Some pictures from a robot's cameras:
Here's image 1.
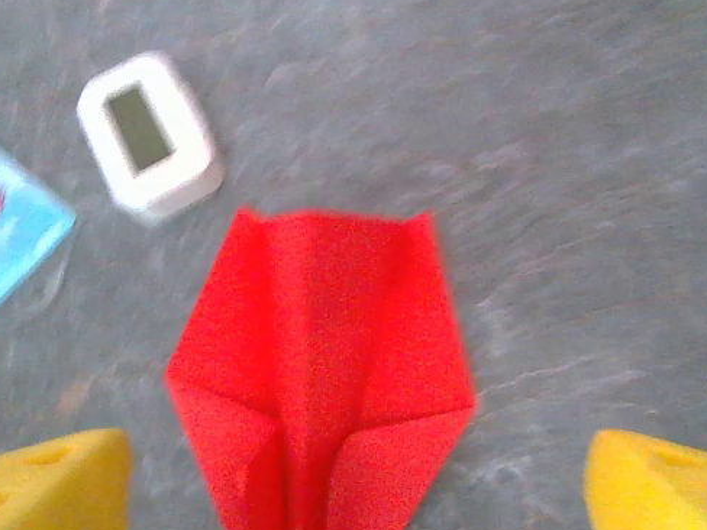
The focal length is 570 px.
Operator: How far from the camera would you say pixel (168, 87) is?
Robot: 30.5 cm
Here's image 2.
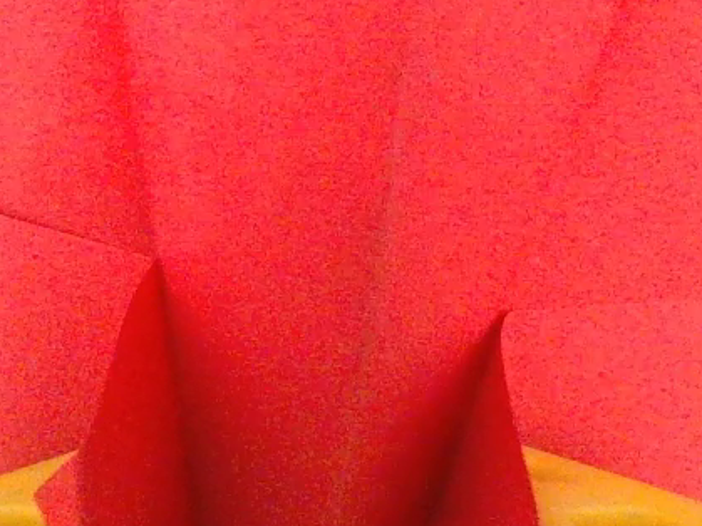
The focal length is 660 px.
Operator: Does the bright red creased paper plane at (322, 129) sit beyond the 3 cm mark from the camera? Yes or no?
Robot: Yes
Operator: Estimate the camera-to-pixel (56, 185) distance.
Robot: 7.5 cm
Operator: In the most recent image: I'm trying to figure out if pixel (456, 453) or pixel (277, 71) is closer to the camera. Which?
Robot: Pixel (277, 71)
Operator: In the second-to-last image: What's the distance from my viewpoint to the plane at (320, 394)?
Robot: 24.0 cm
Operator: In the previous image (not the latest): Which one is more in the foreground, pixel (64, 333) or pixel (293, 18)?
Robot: Pixel (64, 333)
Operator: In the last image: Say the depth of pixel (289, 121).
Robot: 6.6 cm
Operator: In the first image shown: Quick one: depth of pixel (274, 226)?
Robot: 27.2 cm
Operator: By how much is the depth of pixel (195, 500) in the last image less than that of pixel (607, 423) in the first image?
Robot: 15.9 cm
